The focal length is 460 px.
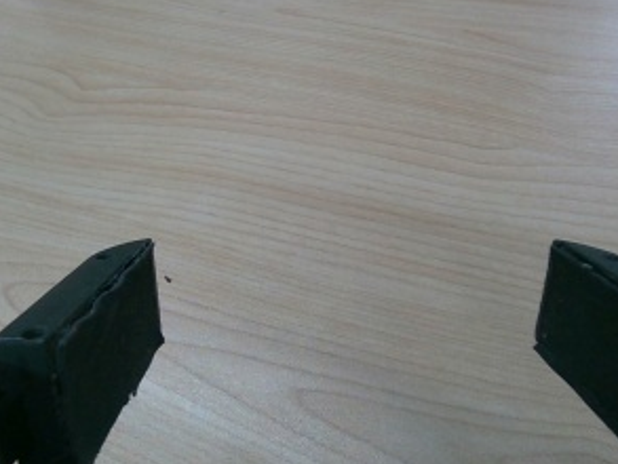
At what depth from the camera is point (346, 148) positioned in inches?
8.02

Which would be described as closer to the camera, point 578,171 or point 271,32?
point 578,171

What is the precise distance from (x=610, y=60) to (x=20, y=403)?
0.280 meters

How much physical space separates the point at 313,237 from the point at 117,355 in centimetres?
10.5

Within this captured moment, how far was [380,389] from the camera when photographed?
0.137m

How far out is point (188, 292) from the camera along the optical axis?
0.163 m

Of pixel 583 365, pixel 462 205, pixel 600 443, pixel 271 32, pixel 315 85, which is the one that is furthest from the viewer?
pixel 271 32

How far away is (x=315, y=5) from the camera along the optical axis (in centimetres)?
28.9

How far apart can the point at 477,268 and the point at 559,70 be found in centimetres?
13.4

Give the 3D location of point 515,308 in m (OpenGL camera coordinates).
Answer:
(0.068, -0.025, -0.150)

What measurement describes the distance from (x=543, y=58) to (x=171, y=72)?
19.8 centimetres

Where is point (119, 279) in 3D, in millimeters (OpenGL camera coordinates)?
(-33, -8, -80)

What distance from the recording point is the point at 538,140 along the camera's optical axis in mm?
199

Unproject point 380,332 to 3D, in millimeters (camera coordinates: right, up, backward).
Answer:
(23, -32, -148)

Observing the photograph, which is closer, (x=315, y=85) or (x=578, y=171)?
(x=578, y=171)

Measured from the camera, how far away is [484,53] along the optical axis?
243 millimetres

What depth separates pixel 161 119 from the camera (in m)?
0.227

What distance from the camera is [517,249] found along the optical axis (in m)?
0.164

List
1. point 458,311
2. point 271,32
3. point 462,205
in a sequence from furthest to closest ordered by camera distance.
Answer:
point 271,32 > point 462,205 > point 458,311

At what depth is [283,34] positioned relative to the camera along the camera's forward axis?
10.57 inches

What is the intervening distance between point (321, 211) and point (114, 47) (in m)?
0.184

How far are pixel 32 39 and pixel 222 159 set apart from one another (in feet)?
0.599

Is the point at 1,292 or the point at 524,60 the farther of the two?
the point at 524,60
